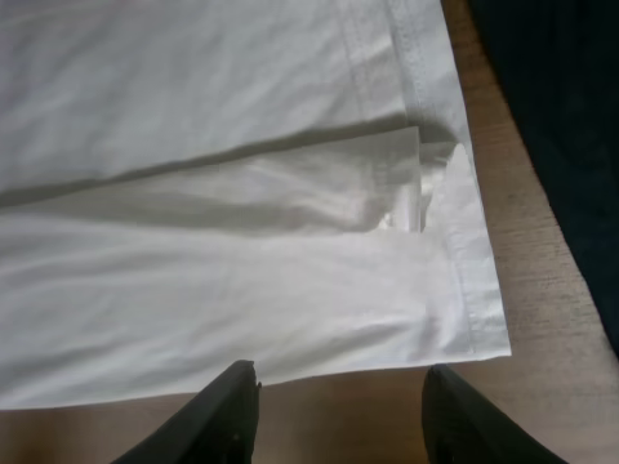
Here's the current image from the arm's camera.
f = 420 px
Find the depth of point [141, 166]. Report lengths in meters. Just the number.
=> 0.235
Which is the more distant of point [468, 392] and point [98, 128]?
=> point [98, 128]
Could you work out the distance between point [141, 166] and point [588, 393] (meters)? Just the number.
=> 0.297
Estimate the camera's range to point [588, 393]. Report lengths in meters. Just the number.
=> 0.245
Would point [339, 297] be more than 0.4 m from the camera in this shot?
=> No
